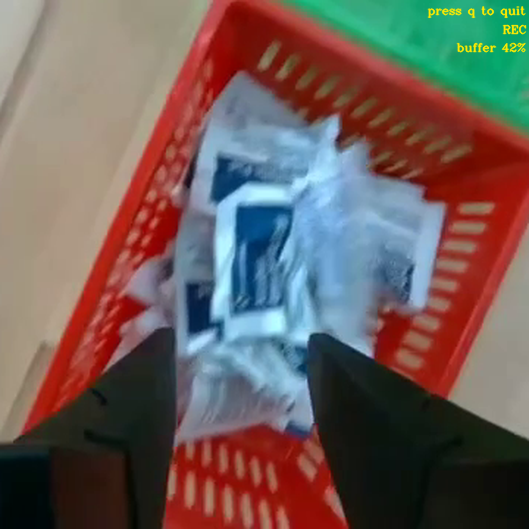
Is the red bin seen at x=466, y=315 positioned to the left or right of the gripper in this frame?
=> Right
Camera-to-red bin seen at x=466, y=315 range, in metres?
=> 0.149 meters
